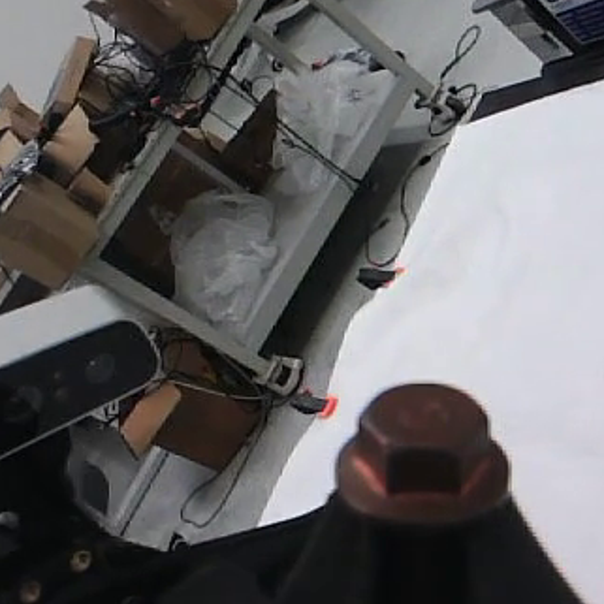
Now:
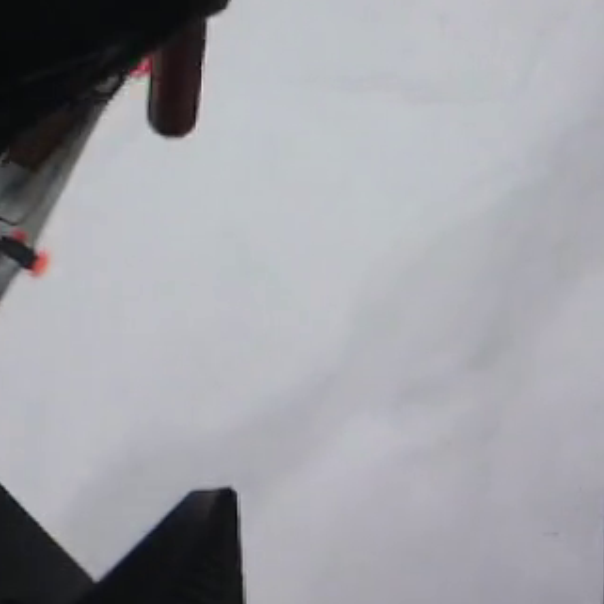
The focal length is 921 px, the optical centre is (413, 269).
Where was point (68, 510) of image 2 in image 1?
out of view
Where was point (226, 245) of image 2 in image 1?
hidden
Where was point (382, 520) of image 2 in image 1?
out of view
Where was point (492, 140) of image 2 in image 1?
out of view
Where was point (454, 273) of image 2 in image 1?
out of view
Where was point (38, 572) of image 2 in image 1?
out of view
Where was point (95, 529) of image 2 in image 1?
out of view
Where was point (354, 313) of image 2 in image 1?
out of view
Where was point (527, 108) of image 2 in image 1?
out of view
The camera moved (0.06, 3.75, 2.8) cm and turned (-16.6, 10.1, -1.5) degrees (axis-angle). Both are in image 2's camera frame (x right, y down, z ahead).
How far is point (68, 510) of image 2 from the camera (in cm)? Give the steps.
In image 1: out of view, so can't triangulate
Estimated depth ≈ 51.1 cm
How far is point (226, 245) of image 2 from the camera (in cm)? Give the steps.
In image 1: hidden, so can't triangulate
Estimated depth ≈ 51.5 cm
